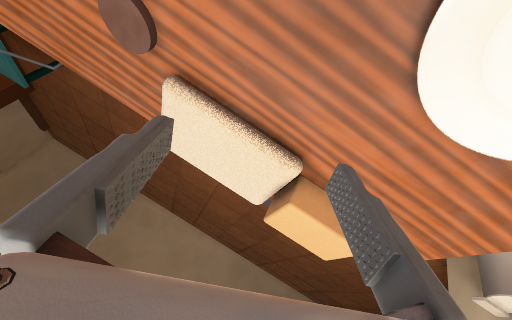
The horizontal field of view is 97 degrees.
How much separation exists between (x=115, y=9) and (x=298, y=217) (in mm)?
460

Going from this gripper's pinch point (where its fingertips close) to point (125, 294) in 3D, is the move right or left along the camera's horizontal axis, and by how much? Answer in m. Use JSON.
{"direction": "left", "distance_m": 0.022}

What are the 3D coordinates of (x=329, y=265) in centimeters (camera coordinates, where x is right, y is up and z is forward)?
(86.8, -124.5, 270.1)

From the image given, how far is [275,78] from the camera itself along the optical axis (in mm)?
336

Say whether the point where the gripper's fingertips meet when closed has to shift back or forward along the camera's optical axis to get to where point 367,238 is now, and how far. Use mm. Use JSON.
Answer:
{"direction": "back", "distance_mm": 43}

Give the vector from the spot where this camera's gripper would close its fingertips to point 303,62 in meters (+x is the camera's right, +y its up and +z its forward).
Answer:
(0.063, 0.126, 0.154)

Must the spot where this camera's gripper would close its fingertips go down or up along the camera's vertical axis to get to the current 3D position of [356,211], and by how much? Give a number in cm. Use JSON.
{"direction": "down", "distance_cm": 2.8}

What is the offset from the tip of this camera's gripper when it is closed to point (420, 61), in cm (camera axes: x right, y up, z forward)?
(16.6, 9.7, 8.4)

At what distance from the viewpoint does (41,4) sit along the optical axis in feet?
1.440

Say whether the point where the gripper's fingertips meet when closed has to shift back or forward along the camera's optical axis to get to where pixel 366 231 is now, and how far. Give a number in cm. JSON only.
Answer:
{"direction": "back", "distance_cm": 4.1}

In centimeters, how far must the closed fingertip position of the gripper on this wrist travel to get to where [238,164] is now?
32.6

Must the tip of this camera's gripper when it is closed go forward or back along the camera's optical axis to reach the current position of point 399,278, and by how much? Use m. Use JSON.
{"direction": "back", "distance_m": 0.060}

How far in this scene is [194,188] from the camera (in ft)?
9.143

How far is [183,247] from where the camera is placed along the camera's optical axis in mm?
3830

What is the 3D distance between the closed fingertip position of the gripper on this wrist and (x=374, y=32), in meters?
0.209

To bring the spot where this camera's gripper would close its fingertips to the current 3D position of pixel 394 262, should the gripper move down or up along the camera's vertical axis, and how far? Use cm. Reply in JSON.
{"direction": "down", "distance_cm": 4.2}

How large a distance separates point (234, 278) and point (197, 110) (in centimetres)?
408.4

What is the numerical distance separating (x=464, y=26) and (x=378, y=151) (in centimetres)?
18.2

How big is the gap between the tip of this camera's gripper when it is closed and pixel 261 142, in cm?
26.3

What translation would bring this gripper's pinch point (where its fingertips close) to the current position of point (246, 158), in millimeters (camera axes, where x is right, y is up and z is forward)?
(-18, 1, 296)
